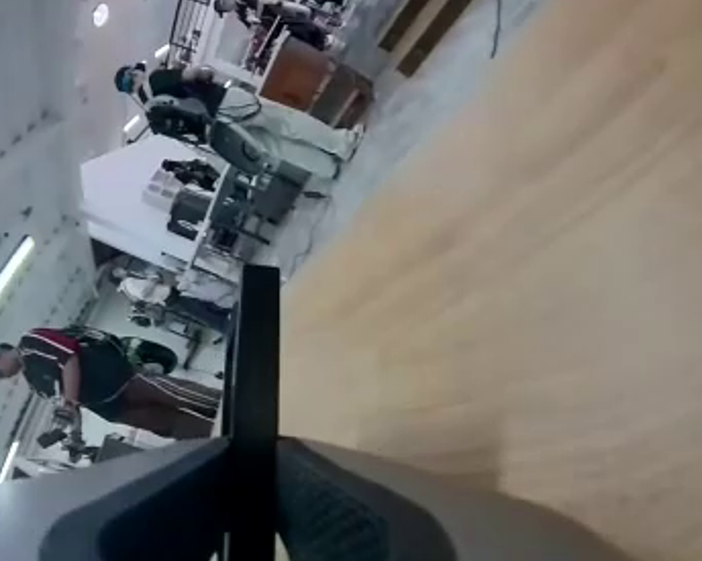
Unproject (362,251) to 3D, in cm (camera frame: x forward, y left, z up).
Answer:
(35.7, -1.3, 3.2)

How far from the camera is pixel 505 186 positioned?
216mm

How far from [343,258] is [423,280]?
15.2 cm

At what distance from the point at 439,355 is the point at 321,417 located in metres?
0.140

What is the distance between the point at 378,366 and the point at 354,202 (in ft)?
4.973

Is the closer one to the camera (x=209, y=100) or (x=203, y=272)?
(x=209, y=100)

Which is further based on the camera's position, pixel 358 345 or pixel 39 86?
pixel 39 86

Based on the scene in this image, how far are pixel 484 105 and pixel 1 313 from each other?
14.727 feet

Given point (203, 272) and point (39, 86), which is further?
point (203, 272)

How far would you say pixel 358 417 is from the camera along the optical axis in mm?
247

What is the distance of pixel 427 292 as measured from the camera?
0.245 m

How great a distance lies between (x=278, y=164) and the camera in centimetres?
280.5

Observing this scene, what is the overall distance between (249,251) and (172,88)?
2346 mm

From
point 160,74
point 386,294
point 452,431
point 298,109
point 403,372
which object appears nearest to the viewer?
point 452,431

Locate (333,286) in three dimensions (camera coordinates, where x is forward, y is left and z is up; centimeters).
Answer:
(38.3, 2.1, -0.8)

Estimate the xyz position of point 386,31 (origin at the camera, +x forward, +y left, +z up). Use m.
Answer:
(1.678, -0.312, 1.526)

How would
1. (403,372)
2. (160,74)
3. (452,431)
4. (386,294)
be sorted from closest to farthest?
(452,431) < (403,372) < (386,294) < (160,74)

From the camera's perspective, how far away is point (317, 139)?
1.941 meters

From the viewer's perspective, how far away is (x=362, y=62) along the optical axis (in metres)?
2.147

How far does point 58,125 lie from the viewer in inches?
78.72

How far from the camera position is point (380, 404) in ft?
0.768

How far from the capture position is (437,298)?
23.5 cm

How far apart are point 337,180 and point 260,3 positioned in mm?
2890
